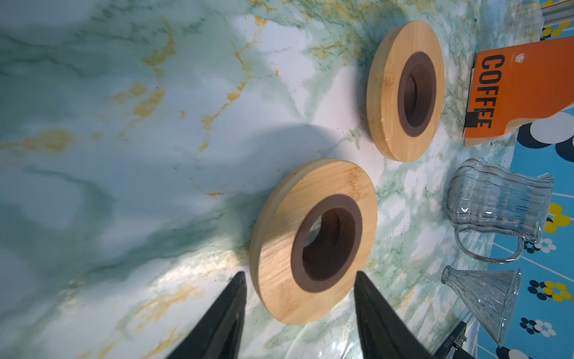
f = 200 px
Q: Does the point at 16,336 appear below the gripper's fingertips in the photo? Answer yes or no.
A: Yes
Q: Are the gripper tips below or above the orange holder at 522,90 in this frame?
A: Below
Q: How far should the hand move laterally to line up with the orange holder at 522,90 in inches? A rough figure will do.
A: Right by 11 in
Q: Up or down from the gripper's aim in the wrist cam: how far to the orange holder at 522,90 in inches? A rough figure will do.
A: Up by 2 in
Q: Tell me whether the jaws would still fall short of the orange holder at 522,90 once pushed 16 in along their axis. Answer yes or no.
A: No
